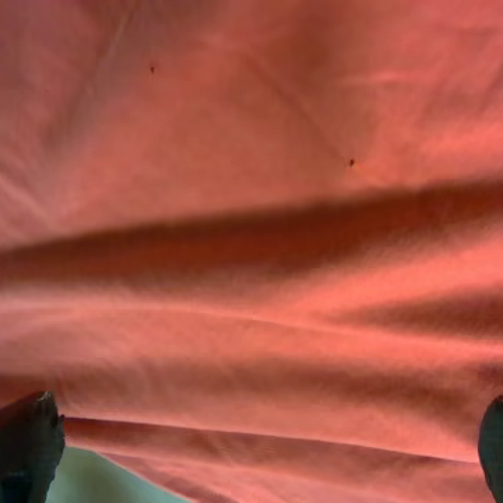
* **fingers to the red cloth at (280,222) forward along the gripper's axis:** 8.0 cm
